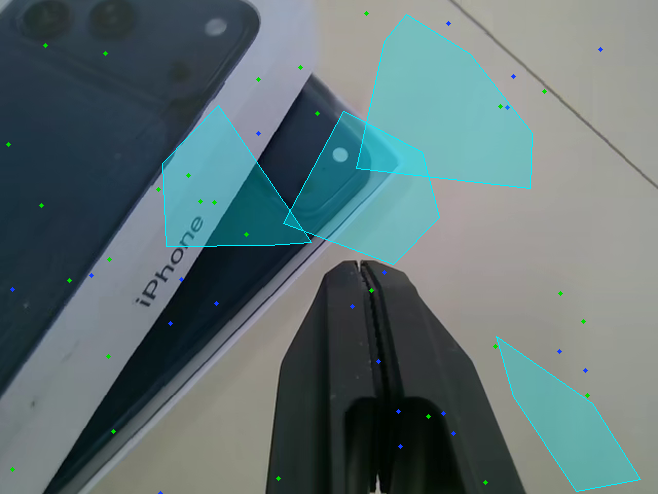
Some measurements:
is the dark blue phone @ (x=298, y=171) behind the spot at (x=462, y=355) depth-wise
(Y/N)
Y
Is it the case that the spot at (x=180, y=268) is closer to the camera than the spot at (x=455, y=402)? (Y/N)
N
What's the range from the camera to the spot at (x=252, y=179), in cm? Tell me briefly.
I'd estimate 16.0 centimeters.
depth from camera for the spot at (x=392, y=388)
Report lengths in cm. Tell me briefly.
About 6.1 centimeters.
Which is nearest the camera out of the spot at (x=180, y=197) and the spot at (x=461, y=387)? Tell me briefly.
The spot at (x=461, y=387).
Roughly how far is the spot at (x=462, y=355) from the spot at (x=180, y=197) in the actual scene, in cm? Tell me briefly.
Roughly 8.0 centimeters in a straight line.
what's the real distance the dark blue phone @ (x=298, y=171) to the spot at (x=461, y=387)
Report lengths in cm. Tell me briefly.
Roughly 11.8 centimeters.
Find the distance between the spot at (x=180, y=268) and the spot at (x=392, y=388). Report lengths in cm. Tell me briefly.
Looks like 7.9 centimeters.
